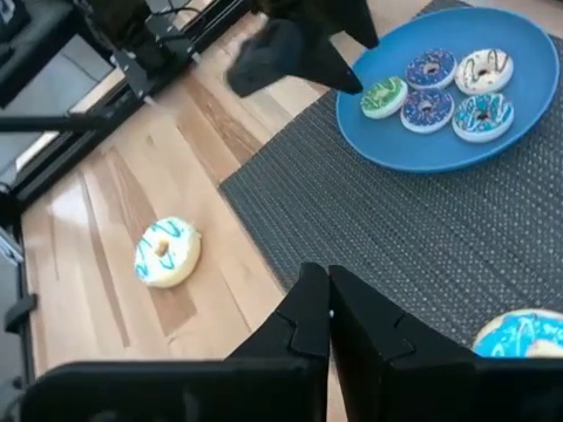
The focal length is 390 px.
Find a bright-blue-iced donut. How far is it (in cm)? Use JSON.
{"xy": [485, 115], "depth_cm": 33.8}
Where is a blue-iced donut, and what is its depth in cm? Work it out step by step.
Position in the image: (431, 72)
Endpoints: (407, 69), (455, 69)
Size in the image = 455 - 407 = 48 px
Actual size ≈ 4.7 cm
Depth = focal length × actual size / size in the image = 390 × 4.7 / 48 = 38.2 cm
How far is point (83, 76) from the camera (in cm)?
86.5
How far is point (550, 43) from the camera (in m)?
0.33
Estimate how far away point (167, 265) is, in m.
0.42
